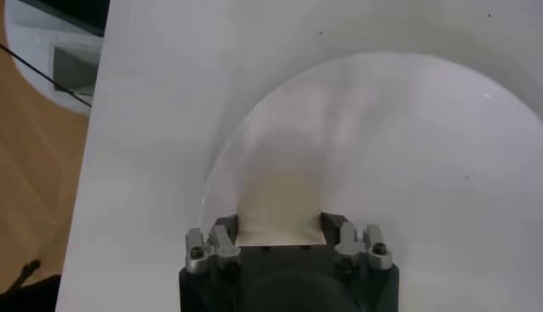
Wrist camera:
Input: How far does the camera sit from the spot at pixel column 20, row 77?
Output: Around 41.5 inches.
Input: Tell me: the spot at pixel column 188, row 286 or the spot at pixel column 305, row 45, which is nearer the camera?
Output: The spot at pixel column 188, row 286.
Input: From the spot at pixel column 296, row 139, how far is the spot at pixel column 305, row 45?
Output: Around 3.6 inches.
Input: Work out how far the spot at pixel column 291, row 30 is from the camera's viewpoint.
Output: Around 10.3 inches.
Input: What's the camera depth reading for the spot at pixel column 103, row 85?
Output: Around 10.3 inches.
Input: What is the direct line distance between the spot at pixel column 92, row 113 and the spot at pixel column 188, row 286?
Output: Around 8.3 inches.
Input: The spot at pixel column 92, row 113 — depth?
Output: Around 10.3 inches.
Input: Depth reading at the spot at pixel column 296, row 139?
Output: Around 9.8 inches.
